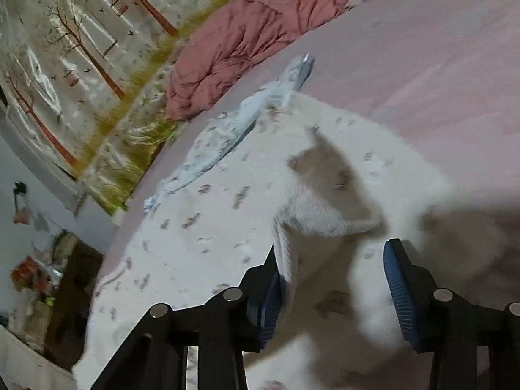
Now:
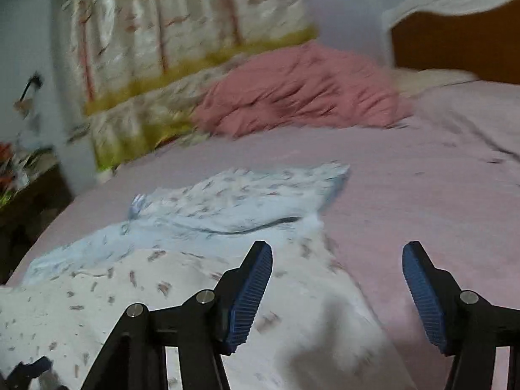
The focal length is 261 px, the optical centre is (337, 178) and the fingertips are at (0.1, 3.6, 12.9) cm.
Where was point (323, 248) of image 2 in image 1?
[306, 102]
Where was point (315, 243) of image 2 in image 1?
[296, 104]
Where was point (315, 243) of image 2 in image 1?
[296, 104]
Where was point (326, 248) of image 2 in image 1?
[309, 101]
